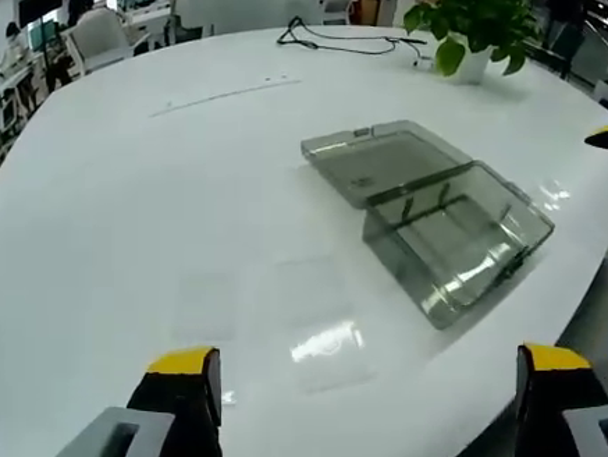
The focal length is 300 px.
i need the depth for the surface at (x=555, y=250)
Measure in centimeters. Just the number.
24.4
i need the depth for the surface at (x=533, y=195)
Measure in centimeters. Just the number.
30.7
i need the depth for the surface at (x=377, y=213)
Measure in centimeters. Just the number.
21.8
i need the depth for the surface at (x=490, y=315)
Measure in centimeters. Just the number.
20.1
i need the depth for the surface at (x=316, y=55)
Measure in centimeters. Just the number.
64.8
i need the depth for the surface at (x=188, y=50)
Measure in centimeters. Just the number.
73.0
